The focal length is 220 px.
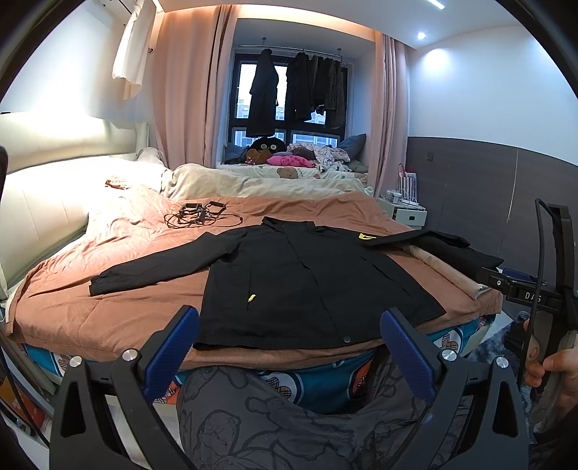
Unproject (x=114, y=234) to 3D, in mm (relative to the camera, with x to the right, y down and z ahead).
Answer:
(-756, -47, 754)

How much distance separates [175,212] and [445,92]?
2416mm

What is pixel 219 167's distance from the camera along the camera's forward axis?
6.010 feet

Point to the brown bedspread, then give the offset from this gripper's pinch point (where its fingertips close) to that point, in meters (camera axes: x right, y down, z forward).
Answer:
(108,311), offset (-0.407, 0.116, 0.234)

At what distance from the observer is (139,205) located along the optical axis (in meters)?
0.922

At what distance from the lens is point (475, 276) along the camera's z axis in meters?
0.502

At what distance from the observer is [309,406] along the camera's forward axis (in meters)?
0.454

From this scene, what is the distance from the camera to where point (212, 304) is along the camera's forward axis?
17.49 inches

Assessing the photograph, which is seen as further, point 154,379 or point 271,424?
point 271,424

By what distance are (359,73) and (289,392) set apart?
320.7 cm

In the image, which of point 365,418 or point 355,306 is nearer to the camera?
point 365,418

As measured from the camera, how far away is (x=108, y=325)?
12.97 inches

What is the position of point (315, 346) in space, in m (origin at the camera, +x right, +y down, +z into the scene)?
(0.049, 0.185, 0.377)

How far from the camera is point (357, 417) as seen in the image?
0.282 meters

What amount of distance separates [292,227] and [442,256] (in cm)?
61.9

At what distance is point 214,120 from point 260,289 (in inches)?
65.54

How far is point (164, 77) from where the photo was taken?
51.49 inches

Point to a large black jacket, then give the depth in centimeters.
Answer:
[296, 274], 58.8 centimeters

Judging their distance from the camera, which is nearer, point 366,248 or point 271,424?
point 271,424
